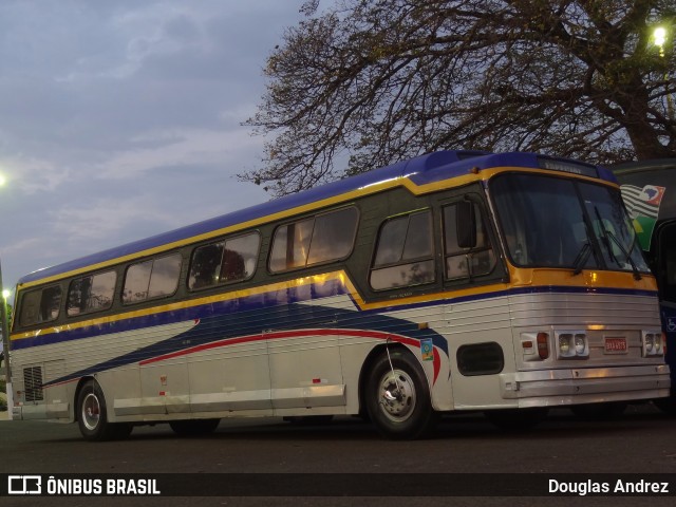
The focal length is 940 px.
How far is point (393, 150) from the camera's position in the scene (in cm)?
2033

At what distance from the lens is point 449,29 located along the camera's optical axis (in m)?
20.1

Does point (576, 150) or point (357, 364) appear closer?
point (357, 364)

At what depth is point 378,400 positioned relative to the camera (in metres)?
11.0

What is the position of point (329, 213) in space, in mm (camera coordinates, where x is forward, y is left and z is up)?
(12000, 115, 505)

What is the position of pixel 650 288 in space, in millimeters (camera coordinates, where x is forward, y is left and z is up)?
(11039, -3663, -415)

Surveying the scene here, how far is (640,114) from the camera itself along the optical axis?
18297 millimetres

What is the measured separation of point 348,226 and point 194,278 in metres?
3.57

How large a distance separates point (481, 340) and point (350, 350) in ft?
6.66

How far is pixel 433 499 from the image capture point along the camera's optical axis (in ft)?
21.7

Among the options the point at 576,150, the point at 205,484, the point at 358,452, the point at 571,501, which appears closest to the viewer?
the point at 571,501

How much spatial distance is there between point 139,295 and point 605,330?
26.6ft

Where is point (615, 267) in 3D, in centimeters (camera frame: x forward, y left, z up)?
(1066, -314, -16)

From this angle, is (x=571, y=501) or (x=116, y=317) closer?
(x=571, y=501)

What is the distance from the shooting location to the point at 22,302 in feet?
61.5

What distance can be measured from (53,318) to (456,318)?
32.8ft

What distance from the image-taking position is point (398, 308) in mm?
10820

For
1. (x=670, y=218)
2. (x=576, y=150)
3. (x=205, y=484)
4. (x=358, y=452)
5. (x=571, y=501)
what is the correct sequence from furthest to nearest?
(x=576, y=150), (x=670, y=218), (x=358, y=452), (x=205, y=484), (x=571, y=501)

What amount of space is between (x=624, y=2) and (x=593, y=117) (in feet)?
10.7

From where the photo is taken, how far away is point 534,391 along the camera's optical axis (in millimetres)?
9461

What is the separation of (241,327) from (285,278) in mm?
1191

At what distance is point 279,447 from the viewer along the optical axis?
11.7 metres

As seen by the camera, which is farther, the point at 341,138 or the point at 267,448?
the point at 341,138
